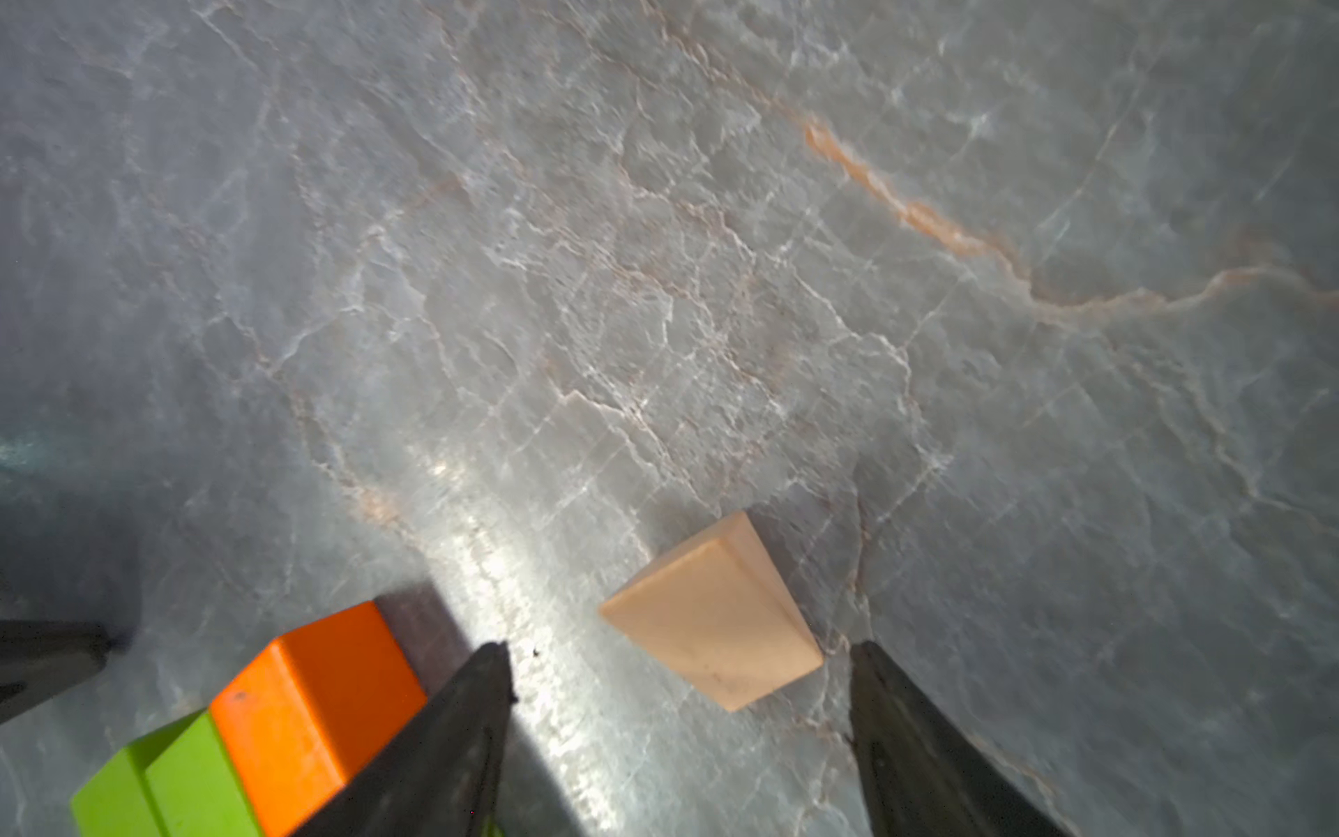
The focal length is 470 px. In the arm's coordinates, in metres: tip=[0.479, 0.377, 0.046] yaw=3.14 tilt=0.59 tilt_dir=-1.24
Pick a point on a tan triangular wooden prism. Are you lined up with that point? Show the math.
Tan triangular wooden prism: pixel (704, 608)
Spot straight below the gripper: (683, 655)
Gap right in the image ≈ 0.005 m
Gap up in the image ≈ 0.011 m
Image right, in the arm's axes = (cos(yaw), sin(yaw)) = (cos(3.14), sin(3.14)) = (-1.000, 0.002)
Image up, in the arm's axes = (-sin(yaw), cos(yaw)) = (-0.002, -1.000)
Move = gap right * image right + gap up * image up = 0.005 * (-1.000, 0.002) + 0.011 * (-0.002, -1.000) = (-0.005, -0.011) m
Target = tip + move = (0.479, 0.377) + (-0.005, -0.011) = (0.474, 0.366) m
Distance to move = sqrt((-0.005)^2 + (-0.011)^2) = 0.012 m
Lined up (within 0.02 m)? 0.012 < 0.02, so yes
